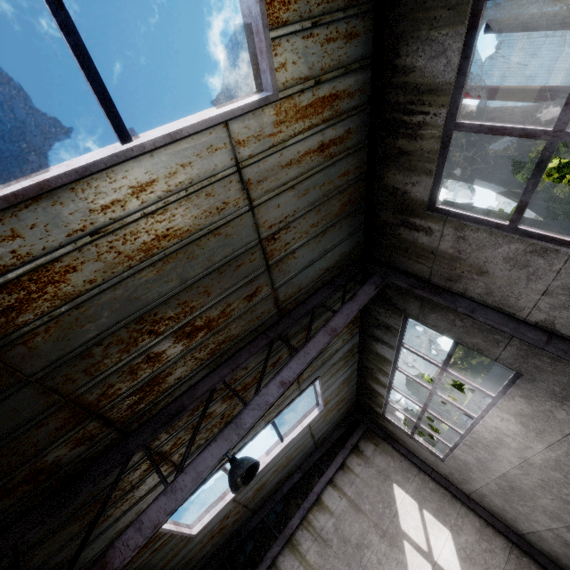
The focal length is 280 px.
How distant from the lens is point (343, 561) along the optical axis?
8320 millimetres

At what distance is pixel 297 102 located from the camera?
10.2 feet

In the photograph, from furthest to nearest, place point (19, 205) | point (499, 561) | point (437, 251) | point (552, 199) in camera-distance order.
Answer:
1. point (552, 199)
2. point (499, 561)
3. point (437, 251)
4. point (19, 205)

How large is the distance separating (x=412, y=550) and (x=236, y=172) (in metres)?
11.1

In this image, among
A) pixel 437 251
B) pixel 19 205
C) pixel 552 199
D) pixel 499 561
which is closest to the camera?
pixel 19 205

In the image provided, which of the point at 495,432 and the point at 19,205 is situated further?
the point at 495,432

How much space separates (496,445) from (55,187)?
28.7ft

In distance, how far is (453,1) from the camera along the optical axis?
2.69 m

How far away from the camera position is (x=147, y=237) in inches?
108

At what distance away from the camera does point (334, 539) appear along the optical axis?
8688 millimetres

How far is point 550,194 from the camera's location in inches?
708

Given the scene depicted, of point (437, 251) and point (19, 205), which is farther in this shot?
point (437, 251)

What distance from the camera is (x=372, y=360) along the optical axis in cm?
787

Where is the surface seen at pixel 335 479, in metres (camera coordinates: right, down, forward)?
(1.72, 6.65, 9.73)

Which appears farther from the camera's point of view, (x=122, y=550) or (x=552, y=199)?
(x=552, y=199)

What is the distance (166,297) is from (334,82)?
313 centimetres

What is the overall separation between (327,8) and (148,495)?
7.20 meters

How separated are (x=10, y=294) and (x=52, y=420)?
1.60 m

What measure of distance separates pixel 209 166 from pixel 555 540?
11126mm

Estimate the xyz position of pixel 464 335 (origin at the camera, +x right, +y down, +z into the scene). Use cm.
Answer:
(318, 89, 505)

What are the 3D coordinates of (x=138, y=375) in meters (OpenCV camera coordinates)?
(-1.79, 1.11, 3.49)

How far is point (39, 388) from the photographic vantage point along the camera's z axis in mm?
2789

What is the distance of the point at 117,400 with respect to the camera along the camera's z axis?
3.46m
